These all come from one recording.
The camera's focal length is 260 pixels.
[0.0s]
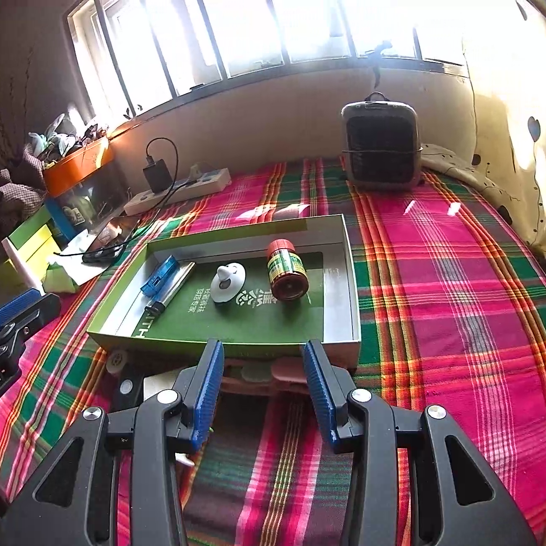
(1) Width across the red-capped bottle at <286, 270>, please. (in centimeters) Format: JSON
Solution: {"answer_cm": 3}
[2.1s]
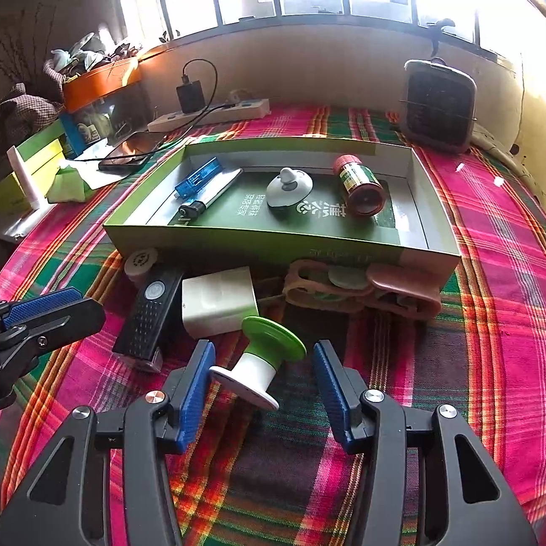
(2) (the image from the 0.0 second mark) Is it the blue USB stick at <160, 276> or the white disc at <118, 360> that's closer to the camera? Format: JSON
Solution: {"answer": "white disc"}
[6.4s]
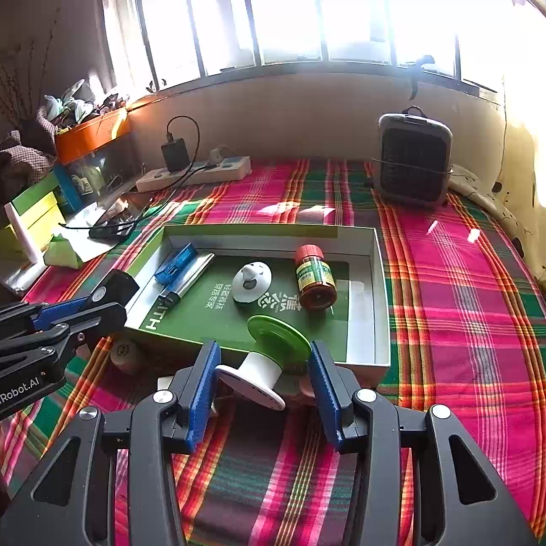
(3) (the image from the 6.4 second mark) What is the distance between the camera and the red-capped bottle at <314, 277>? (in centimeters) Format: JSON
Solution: {"answer_cm": 20}
